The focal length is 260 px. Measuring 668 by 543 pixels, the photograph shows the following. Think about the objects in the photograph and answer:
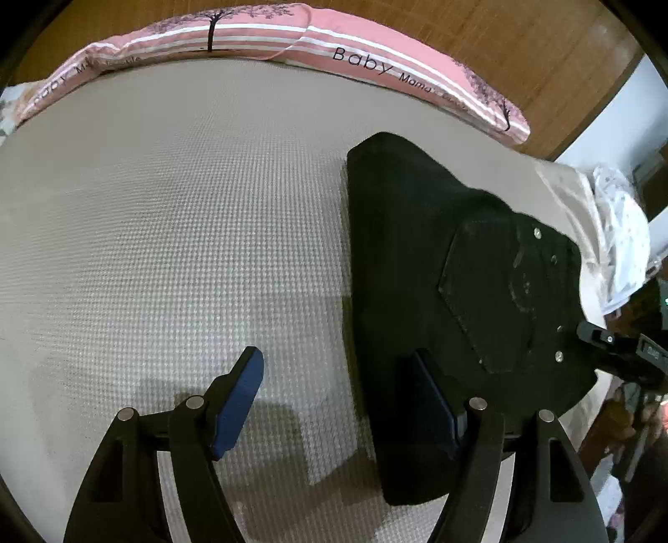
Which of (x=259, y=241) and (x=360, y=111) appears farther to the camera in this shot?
(x=360, y=111)

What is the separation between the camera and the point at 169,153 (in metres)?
0.166

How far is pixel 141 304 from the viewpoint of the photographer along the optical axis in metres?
0.121

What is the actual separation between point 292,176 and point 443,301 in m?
0.146

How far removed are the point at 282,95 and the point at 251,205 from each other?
0.604 ft

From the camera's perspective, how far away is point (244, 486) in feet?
0.336

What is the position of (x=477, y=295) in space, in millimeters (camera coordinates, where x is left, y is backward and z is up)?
(-95, -155, -8)

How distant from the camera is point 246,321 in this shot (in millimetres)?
140

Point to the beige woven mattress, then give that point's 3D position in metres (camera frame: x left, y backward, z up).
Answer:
[166, 250], at (0.107, -0.138, 0.021)

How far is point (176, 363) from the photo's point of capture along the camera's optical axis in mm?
117

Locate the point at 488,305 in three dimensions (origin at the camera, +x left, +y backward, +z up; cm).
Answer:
(-10.4, -15.3, -1.5)

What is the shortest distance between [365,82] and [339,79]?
49 mm

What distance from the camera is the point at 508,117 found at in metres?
0.383

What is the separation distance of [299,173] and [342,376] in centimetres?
15.6

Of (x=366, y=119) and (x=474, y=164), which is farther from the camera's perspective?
(x=474, y=164)

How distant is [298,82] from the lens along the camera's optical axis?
0.873ft

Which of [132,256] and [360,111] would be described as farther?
[360,111]

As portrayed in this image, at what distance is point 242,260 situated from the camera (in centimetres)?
15.2
